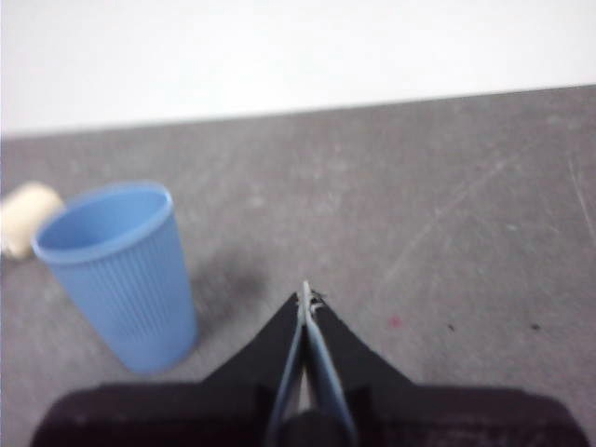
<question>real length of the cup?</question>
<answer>12.3 cm</answer>
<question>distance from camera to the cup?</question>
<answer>23.5 cm</answer>
